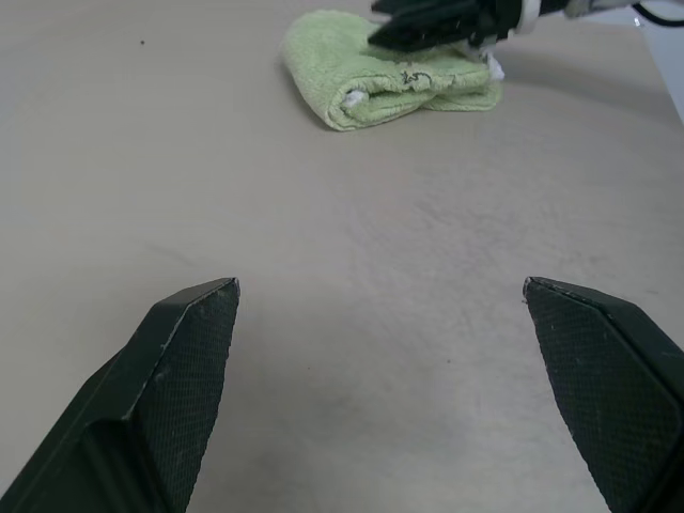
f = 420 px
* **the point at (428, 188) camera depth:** 25.2 cm.
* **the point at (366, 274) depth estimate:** 20.3 cm.
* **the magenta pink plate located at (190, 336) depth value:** Not found.
